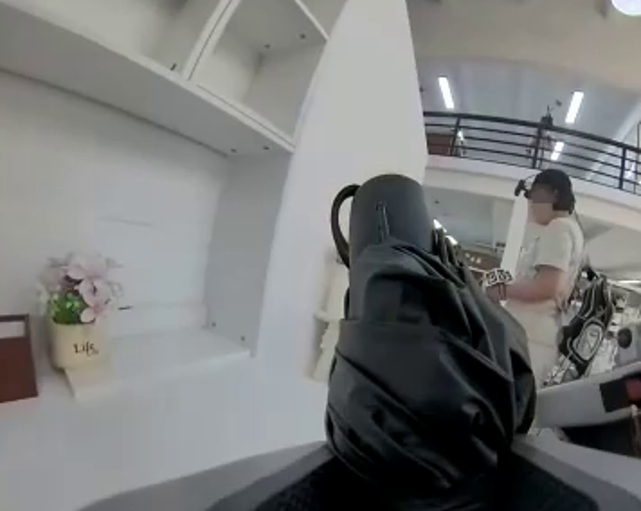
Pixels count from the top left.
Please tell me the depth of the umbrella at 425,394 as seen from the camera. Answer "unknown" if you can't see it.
Estimated at 7.4 cm.
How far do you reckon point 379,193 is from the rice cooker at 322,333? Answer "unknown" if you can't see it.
unknown
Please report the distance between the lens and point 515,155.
I'd estimate 318.1 cm.
